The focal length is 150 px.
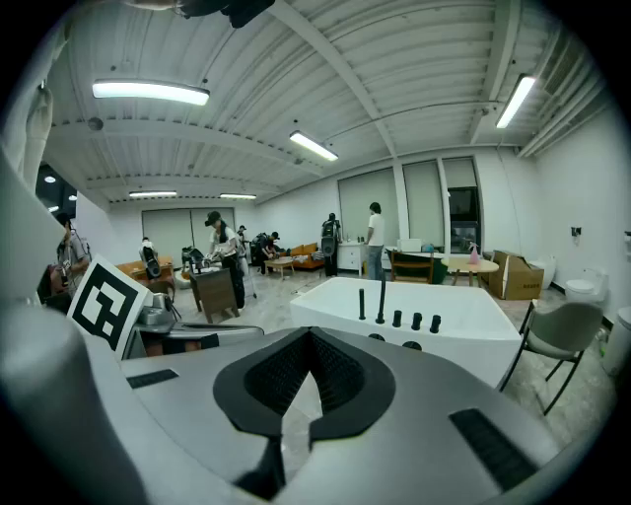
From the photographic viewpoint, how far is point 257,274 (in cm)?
409.2

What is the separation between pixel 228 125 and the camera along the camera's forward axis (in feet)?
5.210

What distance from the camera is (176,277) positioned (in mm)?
3192

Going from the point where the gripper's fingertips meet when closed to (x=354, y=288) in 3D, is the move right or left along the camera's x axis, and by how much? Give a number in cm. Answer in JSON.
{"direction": "right", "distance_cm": 41.5}

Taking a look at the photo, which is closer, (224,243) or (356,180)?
(224,243)

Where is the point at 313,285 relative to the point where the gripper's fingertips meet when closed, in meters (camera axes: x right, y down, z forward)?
(-0.031, 0.620, 2.909)

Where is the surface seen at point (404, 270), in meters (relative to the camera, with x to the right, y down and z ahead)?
(1.668, 0.333, 2.514)

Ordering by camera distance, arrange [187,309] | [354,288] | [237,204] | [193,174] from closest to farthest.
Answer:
[354,288] < [187,309] < [193,174] < [237,204]

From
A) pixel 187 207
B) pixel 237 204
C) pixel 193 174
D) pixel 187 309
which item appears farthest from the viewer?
pixel 237 204

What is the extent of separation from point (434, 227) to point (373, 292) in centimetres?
265.8

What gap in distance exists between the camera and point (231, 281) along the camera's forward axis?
1.869 meters

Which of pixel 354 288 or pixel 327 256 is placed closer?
pixel 354 288

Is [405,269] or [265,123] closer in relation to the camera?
[265,123]

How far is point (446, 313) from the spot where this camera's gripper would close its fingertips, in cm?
145.6

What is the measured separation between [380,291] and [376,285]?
0.225ft

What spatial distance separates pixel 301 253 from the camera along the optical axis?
15.102ft

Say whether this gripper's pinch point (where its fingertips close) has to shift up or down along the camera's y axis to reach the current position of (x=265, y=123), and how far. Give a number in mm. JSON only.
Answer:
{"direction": "up", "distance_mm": 1990}

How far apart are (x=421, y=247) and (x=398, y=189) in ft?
5.430

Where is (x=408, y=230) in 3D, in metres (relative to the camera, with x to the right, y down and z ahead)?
(2.123, -0.510, 3.032)

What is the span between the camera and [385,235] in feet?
11.296

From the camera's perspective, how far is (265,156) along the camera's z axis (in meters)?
2.375

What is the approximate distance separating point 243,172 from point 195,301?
10.263 ft

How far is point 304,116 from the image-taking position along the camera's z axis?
1739 mm

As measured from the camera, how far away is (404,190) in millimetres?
2941

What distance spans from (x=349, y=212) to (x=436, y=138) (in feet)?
8.794

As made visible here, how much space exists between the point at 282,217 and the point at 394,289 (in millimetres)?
4787

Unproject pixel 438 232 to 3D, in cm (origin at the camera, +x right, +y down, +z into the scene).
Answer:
(270.5, -45.1, 270.7)
